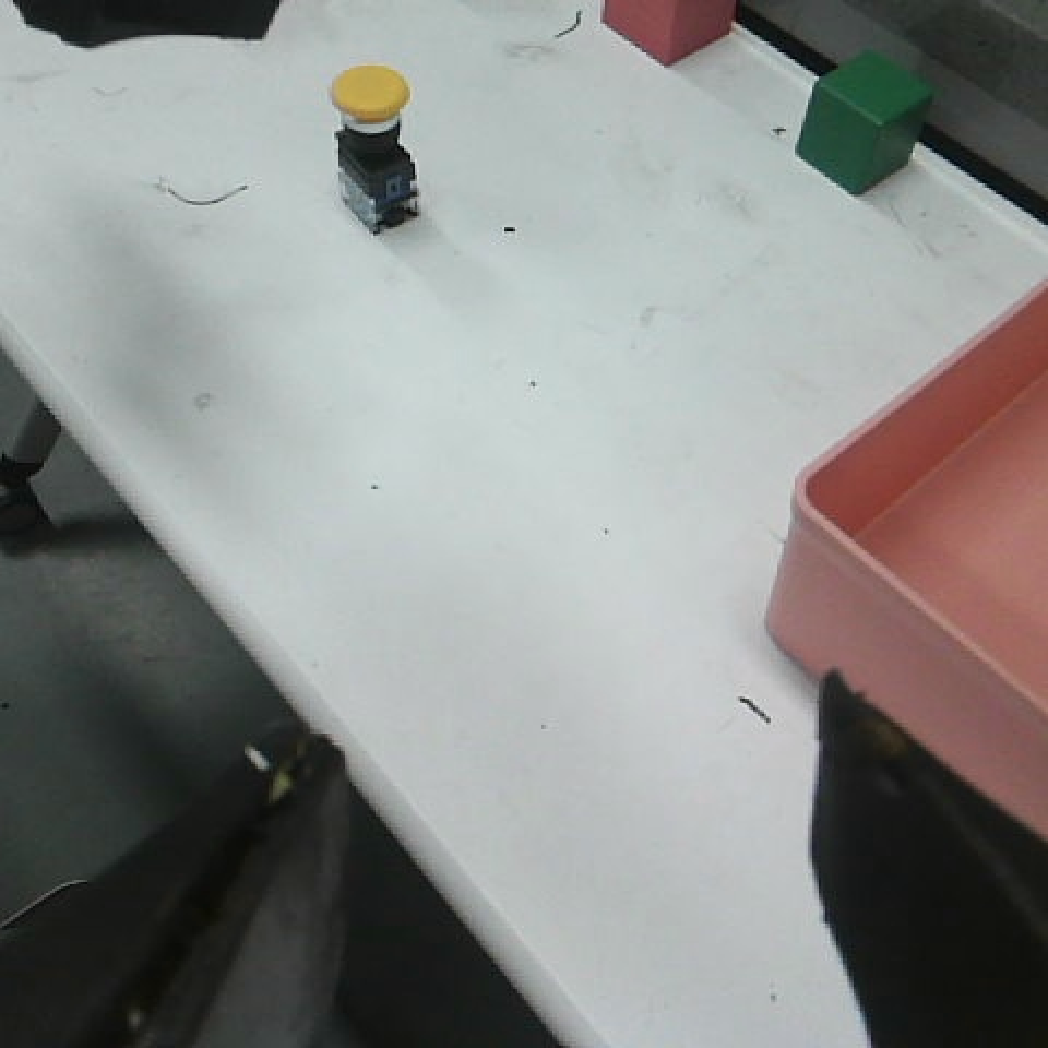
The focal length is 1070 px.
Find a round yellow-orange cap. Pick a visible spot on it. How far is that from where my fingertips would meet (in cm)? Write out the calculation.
Where the fingertips would meet: at (580, 793), depth ≈ 11.7 cm
Round yellow-orange cap: at (367, 92), depth ≈ 51.7 cm
Forward = object depth − fingertip depth = 51.7 − 11.7 = 40.0 cm
Right of the fingertips ≈ -9.1 cm
Down from the fingertips ≈ -22.6 cm
Straight-line distance = √(forward² + right² + down²) = √(40.0² + (-9.1)² + (-22.6)²) = 46.8 cm
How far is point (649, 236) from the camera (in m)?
0.59
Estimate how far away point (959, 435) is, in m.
0.50
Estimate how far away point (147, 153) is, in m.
0.59
